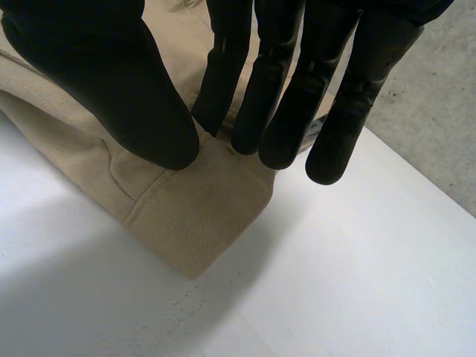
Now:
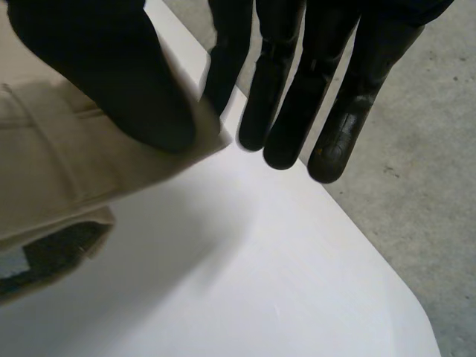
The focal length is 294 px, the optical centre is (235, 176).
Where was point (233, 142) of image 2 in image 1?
hidden
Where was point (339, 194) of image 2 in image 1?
[449, 186]
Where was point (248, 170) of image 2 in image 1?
[367, 169]
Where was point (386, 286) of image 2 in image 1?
out of view
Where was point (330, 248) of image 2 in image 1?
[457, 236]
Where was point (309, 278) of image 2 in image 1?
[448, 260]
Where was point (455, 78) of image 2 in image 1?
out of view
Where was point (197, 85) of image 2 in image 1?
hidden
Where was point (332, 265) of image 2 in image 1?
[464, 251]
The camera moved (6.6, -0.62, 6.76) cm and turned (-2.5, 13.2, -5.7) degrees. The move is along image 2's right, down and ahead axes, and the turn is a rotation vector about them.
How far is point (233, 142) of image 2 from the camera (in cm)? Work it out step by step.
Same point in image 1: hidden, so can't triangulate
Depth by eye ≈ 38.2 cm
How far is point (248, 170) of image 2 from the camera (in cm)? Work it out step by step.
Same point in image 1: (367, 169)
Lens distortion: small
With the camera's turn undone = (367, 169) rotated by (2.5, -13.2, 5.7) degrees = (293, 166)
Parallax in x = 293 - 248 = 45 px
Pixels from centre = 293 - 235 = 58 px
Depth = (focal length · move right - pixels from centre · move ahead) / parallax = (294 · 6.6 - 58 · 6.76) / 45 = (1940.4 - 392.08) / 45 = 1548.32 / 45 = 34.4 cm
